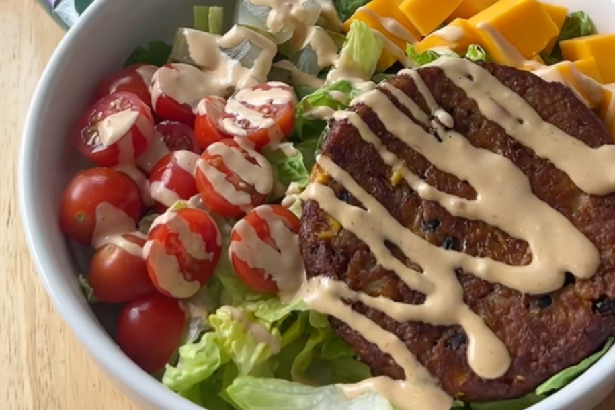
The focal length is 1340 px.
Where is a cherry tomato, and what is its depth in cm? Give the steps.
Location: (182, 251)
Endpoints: (169, 296), (195, 209)
Size in the image = √((195 − 169)² + (296 − 209)²) = 91 px
True size ≈ 2.4 cm
Depth = focal length × true size ÷ size in the image = 1340 × 2.4 ÷ 91 = 35.3 cm
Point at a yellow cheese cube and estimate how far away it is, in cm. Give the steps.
Location: (519, 23)
Endpoints: (476, 13), (554, 36)
Size in the image = √((554 − 476)² + (36 − 13)²) = 81 px
True size ≈ 2.5 cm
Depth = focal length × true size ÷ size in the image = 1340 × 2.5 ÷ 81 = 41.4 cm
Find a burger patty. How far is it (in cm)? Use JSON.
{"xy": [498, 306], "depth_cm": 34.3}
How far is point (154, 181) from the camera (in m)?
0.381
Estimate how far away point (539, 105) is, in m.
0.370
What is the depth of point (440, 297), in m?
0.343
